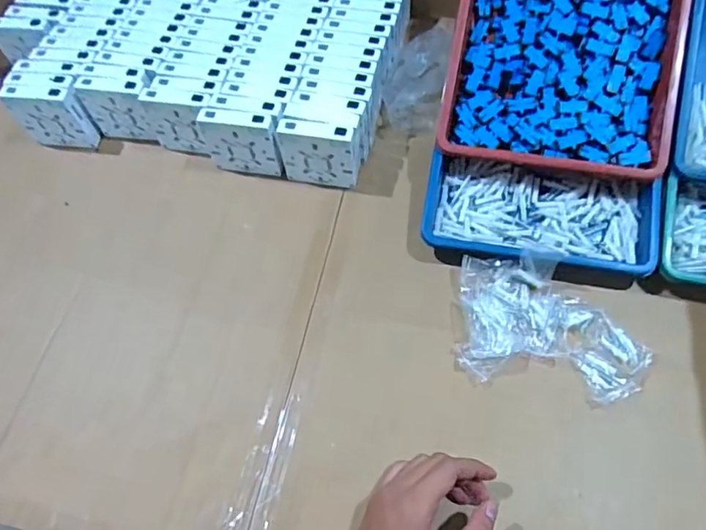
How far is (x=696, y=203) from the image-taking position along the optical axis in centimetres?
55.6

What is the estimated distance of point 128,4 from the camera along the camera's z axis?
68.8cm

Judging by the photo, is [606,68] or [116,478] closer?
[116,478]

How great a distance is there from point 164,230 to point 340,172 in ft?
0.756

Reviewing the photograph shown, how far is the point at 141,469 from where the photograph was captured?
20.34 inches

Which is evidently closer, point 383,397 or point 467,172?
point 383,397

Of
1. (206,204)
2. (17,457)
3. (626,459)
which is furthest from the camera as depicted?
(206,204)

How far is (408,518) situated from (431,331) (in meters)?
0.196

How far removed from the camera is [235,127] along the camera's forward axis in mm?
594

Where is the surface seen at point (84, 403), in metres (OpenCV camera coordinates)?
(-0.281, 0.145, 0.552)

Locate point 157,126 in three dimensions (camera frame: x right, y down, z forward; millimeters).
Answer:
(-241, -170, 649)

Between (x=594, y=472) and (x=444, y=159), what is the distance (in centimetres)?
34.6

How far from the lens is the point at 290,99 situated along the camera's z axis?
59.8 cm

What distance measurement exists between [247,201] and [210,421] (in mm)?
263

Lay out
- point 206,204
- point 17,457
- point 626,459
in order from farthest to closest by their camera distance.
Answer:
point 206,204 → point 17,457 → point 626,459

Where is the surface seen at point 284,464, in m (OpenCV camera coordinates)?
(-0.064, 0.188, 0.497)

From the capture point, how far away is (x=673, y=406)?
483 millimetres

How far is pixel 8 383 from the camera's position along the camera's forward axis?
1.817 ft

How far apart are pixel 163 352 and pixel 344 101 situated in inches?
13.46

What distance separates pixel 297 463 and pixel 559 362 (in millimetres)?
269

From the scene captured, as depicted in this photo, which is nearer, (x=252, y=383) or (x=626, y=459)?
(x=626, y=459)

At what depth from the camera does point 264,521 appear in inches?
18.70

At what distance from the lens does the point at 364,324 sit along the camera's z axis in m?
0.555
